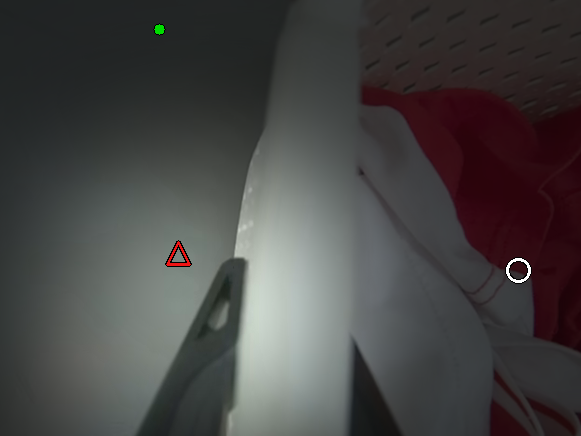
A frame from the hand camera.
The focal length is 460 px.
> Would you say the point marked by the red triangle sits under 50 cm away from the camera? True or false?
true
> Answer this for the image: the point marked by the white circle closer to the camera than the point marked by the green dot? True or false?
true
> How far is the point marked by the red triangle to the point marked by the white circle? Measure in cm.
13.0
